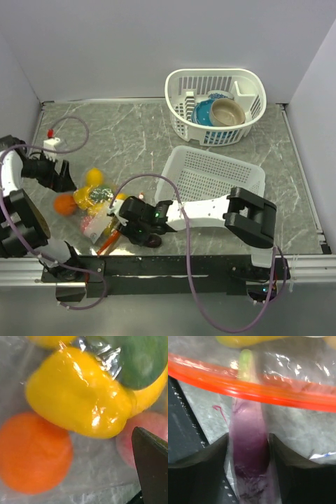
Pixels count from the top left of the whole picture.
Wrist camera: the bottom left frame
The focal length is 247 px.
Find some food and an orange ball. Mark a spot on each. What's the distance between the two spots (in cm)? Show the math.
Food: pixel (78, 394), depth ~ 19.9 cm
Orange ball: pixel (32, 453), depth ~ 20.4 cm
Difference across the image ~ 6.2 cm
Depth difference = 20.4 - 19.9 = 0.5 cm
Total distance = sqrt(difference across the image**2 + depth difference**2) = sqrt(6.2**2 + 0.5**2) = 6.2 cm
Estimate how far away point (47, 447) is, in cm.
20.7
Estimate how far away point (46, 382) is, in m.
0.21
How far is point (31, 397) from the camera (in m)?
0.21
